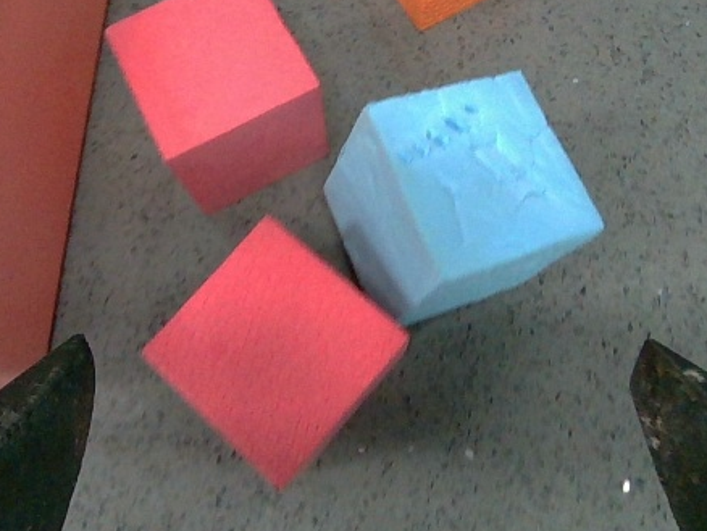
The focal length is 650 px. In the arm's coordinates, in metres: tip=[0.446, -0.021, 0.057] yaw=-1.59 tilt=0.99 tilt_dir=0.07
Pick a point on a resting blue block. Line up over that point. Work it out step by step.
Resting blue block: at (454, 191)
Where the gripper would land: (367, 482)
Gap right in the image ≈ 0.029 m
Gap up in the image ≈ 0.073 m
Image right, in the arm's axes = (cos(yaw), sin(yaw)) = (cos(-1.59), sin(-1.59)) = (-0.019, -1.000)
Image up, in the arm's axes = (-sin(yaw), cos(yaw)) = (1.000, -0.019)
Move = gap right * image right + gap up * image up = 0.029 * (-0.019, -1.000) + 0.073 * (1.000, -0.019) = (0.072, -0.030) m
Goal = tip + move = (0.446, -0.021) + (0.072, -0.030) = (0.518, -0.051) m
Length of the move = sqrt(0.072^2 + (-0.030)^2) = 0.078 m
Already lined up (within 0.02 m)? 0.078 >= 0.02, so no
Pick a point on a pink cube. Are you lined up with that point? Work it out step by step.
Pink cube: at (225, 86)
Where the gripper would land: (367, 482)
Gap right in the image ≈ -0.043 m
Gap up in the image ≈ 0.118 m
Image right, in the arm's axes = (cos(yaw), sin(yaw)) = (cos(-1.59), sin(-1.59)) = (-0.019, -1.000)
Image up, in the arm's axes = (-sin(yaw), cos(yaw)) = (1.000, -0.019)
Move = gap right * image right + gap up * image up = -0.043 * (-0.019, -1.000) + 0.118 * (1.000, -0.019) = (0.119, 0.041) m
Goal = tip + move = (0.446, -0.021) + (0.119, 0.041) = (0.565, 0.020) m
Length of the move = sqrt(0.119^2 + 0.041^2) = 0.126 m
Lined up (within 0.02 m)? 0.126 >= 0.02, so no
